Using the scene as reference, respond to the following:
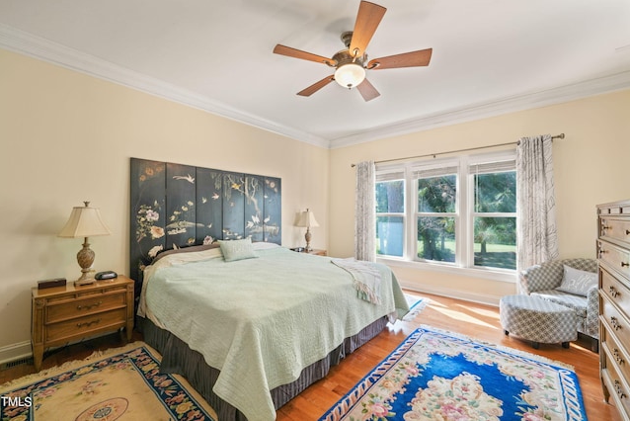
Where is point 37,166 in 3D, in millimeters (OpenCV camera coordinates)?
(-2535, -401, 2377)

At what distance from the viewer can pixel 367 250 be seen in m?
4.79

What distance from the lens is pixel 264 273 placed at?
2.58m

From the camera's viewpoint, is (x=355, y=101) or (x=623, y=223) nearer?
(x=623, y=223)

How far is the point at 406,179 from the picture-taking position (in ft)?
15.1

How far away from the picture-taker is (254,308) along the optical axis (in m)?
1.65

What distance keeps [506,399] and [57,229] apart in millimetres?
4004

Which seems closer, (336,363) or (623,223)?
(623,223)

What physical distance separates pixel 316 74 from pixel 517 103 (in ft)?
9.11

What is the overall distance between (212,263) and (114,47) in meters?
2.32

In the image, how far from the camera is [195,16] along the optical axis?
79.6 inches

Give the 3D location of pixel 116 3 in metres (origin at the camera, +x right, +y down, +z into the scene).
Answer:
(-1.45, -1.51, 1.90)

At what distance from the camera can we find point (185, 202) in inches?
129

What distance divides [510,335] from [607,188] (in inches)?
80.7

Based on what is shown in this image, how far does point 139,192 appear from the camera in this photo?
293cm

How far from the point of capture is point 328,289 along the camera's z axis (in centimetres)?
215

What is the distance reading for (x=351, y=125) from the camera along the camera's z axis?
14.9 ft

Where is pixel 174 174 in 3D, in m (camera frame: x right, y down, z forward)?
(-1.72, -0.44, 3.19)

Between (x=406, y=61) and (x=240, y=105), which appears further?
(x=240, y=105)

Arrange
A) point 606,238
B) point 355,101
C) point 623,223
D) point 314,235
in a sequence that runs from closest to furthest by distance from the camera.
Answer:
point 623,223
point 606,238
point 355,101
point 314,235

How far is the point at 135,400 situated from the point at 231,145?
10.0 ft

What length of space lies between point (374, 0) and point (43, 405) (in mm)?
3572

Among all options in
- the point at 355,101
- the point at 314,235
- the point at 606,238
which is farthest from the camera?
the point at 314,235
